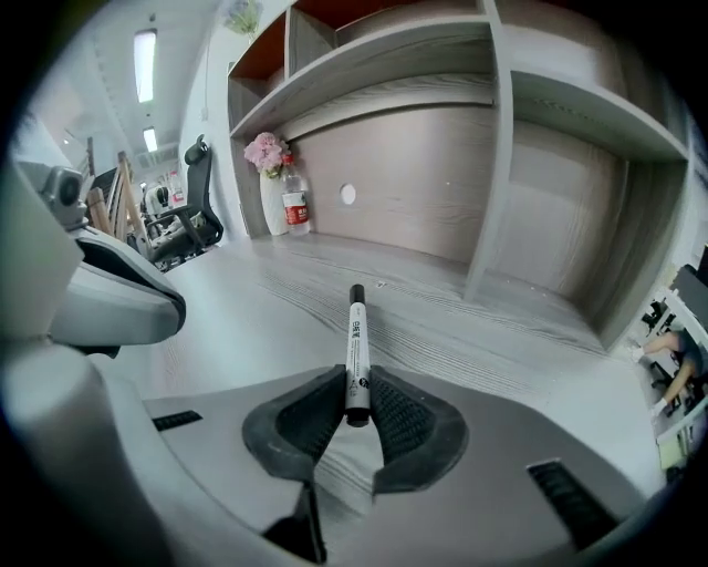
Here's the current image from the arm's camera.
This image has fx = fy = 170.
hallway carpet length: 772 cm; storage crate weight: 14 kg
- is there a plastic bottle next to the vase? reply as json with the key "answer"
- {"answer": "yes"}
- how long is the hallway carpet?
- 772 cm long
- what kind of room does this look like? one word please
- office
- I want to know how far the black-and-white marker at 355,343 is from the camera.
- 127 mm
- Which one is farther, camera-wise: the surface at 381,422 or the surface at 261,176?
- The surface at 261,176
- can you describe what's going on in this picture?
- a gripper with dark textured fingers is holding a white and black marker over a light wood-grain desk. behind it is a shelf unit with a white vase of pink flowers and a plastic bottle. off to the left there's an office chair and a room with ceiling lights.
